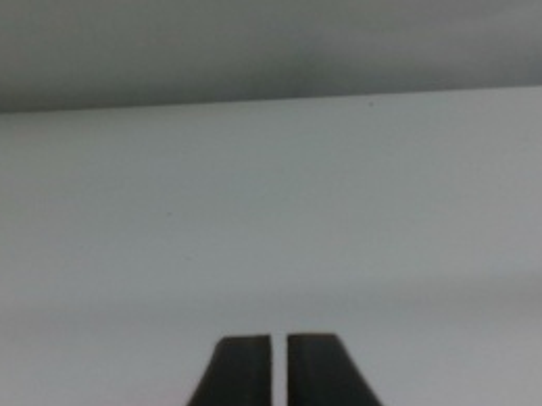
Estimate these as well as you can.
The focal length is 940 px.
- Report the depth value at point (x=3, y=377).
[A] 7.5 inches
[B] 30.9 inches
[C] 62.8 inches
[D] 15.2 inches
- [D] 15.2 inches
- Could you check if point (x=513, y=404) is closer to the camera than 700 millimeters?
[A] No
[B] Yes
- [B] Yes
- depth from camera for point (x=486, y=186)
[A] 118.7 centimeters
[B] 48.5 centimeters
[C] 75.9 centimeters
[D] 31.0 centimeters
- [B] 48.5 centimeters
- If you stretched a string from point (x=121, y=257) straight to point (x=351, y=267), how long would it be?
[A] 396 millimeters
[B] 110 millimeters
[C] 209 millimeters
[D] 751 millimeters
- [B] 110 millimeters
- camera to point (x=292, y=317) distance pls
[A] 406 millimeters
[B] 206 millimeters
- [A] 406 millimeters
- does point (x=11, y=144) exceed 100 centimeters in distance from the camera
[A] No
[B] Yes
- [A] No
